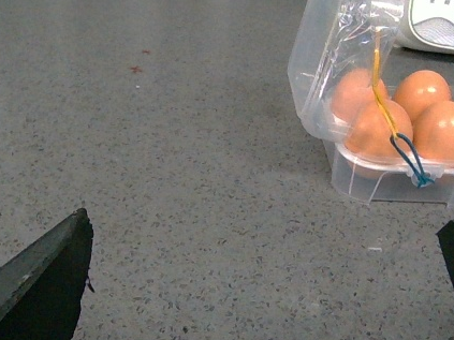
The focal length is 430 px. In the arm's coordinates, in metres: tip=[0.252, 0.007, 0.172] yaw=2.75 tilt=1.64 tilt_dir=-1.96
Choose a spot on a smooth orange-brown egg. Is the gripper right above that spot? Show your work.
Smooth orange-brown egg: pixel (447, 131)
Spot straight below the gripper: below the image
Error right in the image: about 0.122 m
Error up in the image: about 0.145 m
Image right, in the arm's axes = (cos(yaw), sin(yaw)) = (cos(2.75), sin(2.75)) = (-0.924, 0.382)
Image up, in the arm's axes = (-sin(yaw), cos(yaw)) = (-0.382, -0.924)
Move = error right * image right + error up * image up = 0.122 * (-0.924, 0.382) + 0.145 * (-0.382, -0.924) = (-0.168, -0.087) m
Target = tip + move = (0.252, 0.007) + (-0.168, -0.087) = (0.084, -0.080) m
Distance to move = sqrt((-0.168)^2 + (-0.087)^2) = 0.189 m
Lined up (within 0.02 m)? 0.189 >= 0.02, so no
